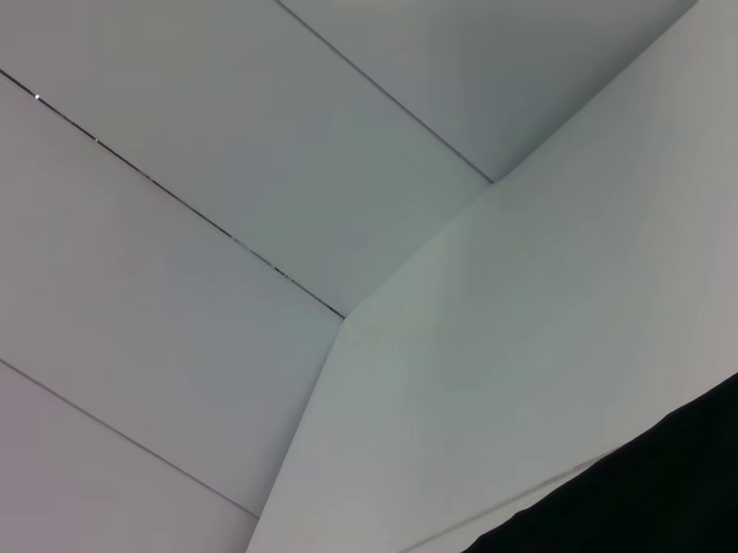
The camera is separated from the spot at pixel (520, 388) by 58.7 cm.
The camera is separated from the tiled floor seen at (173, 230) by 112.2 cm.
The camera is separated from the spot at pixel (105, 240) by 105.6 cm.
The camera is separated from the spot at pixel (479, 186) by 102.4 cm.
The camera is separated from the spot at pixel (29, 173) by 102.7 cm.
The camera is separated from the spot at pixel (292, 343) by 117.7 cm.
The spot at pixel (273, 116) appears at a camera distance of 101.4 cm.
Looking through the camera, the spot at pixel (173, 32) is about 95.8 cm away.
